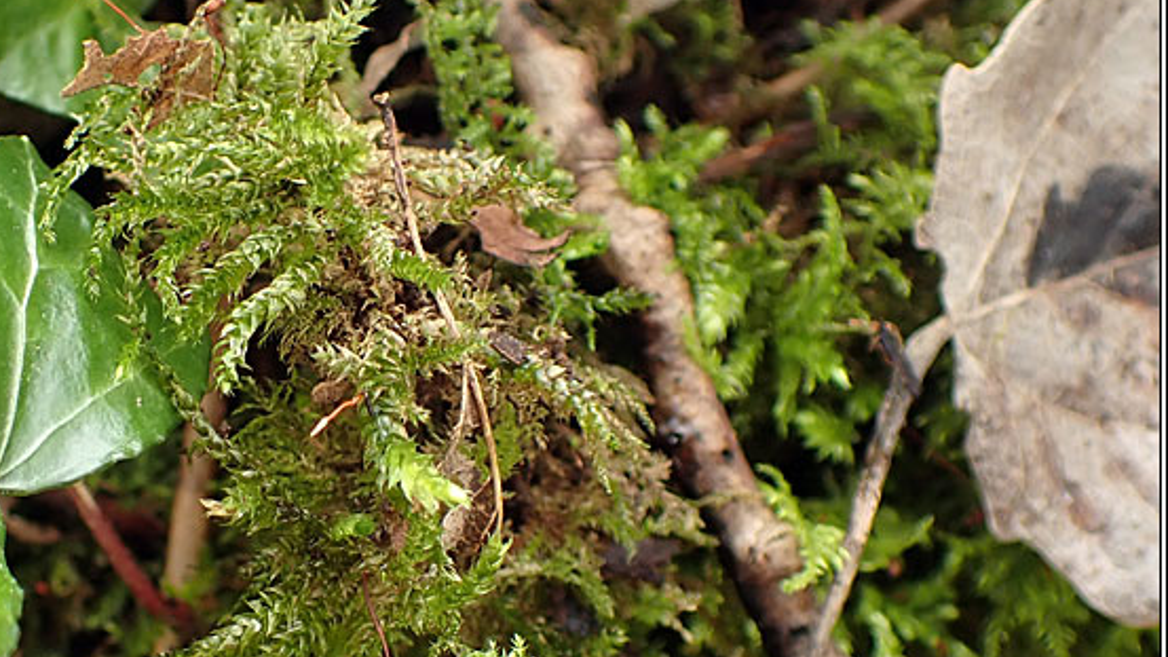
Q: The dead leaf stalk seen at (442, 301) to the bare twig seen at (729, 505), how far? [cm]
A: 4.2
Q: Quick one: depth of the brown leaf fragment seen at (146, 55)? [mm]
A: 149
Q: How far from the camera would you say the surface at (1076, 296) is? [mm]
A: 180
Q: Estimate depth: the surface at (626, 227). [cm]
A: 17.5
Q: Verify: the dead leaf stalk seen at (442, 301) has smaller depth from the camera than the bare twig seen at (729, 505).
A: yes
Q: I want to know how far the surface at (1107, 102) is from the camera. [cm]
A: 18.0
